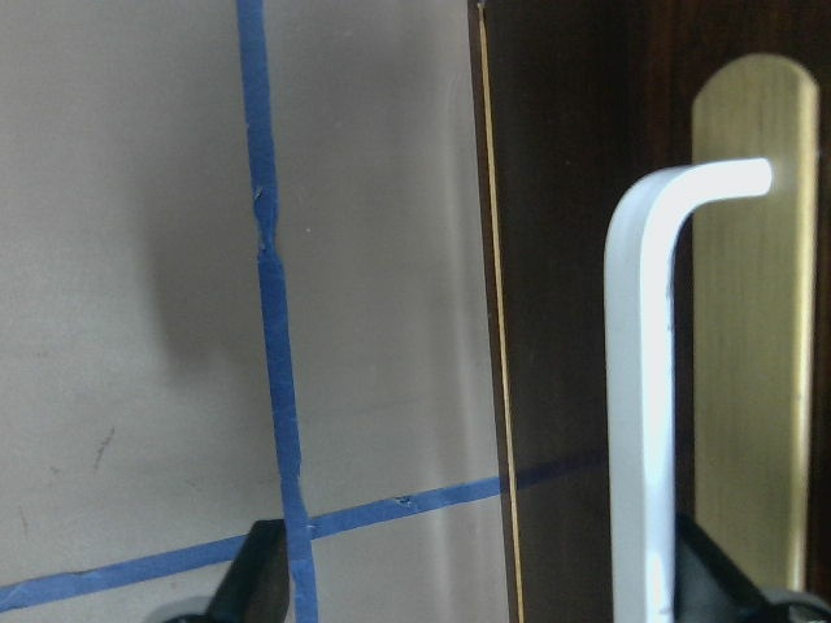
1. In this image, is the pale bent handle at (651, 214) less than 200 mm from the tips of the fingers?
Yes.
